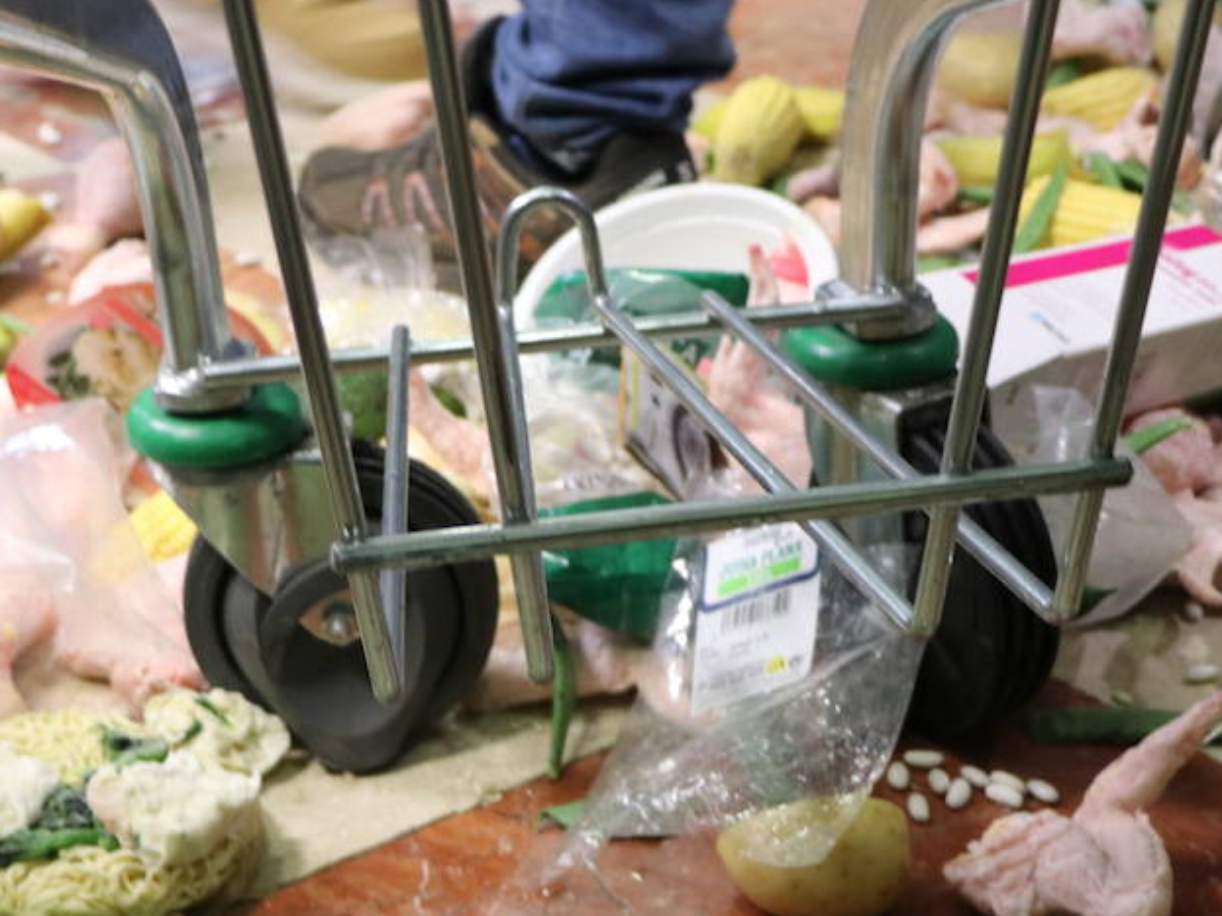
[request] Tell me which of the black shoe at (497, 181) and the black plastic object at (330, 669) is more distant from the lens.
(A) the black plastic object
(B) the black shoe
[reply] (B) the black shoe
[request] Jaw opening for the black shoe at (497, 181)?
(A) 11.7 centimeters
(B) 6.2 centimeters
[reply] (A) 11.7 centimeters
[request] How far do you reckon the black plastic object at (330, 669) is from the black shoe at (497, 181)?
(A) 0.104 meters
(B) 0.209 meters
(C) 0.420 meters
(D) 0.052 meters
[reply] (C) 0.420 meters
